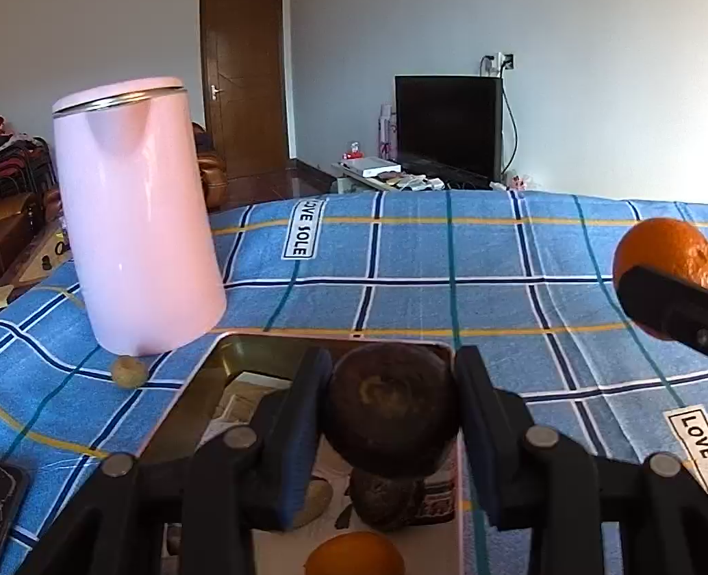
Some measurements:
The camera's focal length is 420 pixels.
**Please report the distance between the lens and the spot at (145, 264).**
29.8 centimetres

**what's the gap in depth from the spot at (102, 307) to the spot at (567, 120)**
105.0 centimetres

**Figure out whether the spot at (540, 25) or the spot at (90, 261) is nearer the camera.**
the spot at (90, 261)

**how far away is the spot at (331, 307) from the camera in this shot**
37.4 centimetres

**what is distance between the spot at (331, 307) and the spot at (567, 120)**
143.9 centimetres

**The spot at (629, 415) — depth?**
22.1 centimetres

